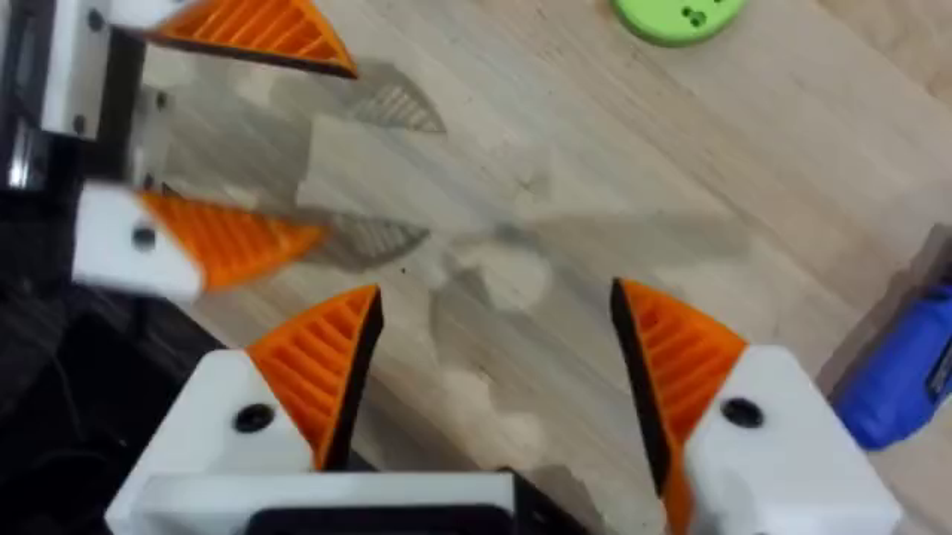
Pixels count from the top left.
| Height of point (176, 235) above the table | 186 millimetres. |
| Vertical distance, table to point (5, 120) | 203 millimetres. |
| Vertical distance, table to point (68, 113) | 197 millimetres. |
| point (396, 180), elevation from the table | 0 millimetres. |
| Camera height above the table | 388 millimetres. |
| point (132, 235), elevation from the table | 187 millimetres. |
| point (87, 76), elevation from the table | 190 millimetres. |
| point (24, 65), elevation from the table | 199 millimetres. |
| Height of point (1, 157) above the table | 204 millimetres. |
